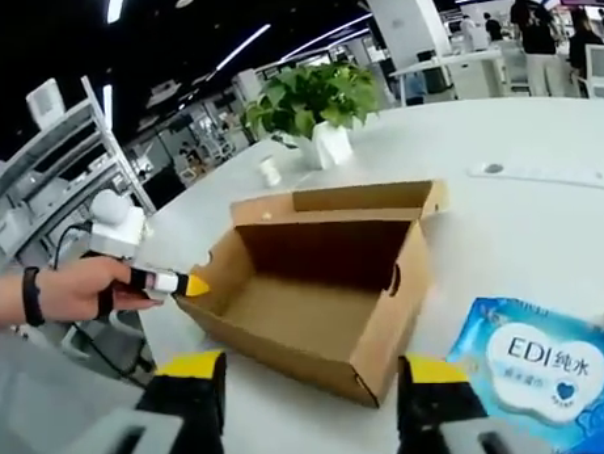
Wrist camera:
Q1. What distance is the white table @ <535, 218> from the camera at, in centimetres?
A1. The white table @ <535, 218> sits about 27.0 centimetres away.

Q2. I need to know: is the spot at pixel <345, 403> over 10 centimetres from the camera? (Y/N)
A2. Y

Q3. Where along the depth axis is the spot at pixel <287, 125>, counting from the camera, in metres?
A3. 0.677 metres, roughly.

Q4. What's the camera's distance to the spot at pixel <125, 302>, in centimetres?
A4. It's roughly 28.8 centimetres from the lens.

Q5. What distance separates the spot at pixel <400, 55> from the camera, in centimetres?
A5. Looks like 441.2 centimetres.

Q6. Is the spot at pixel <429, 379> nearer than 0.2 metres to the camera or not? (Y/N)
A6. Y

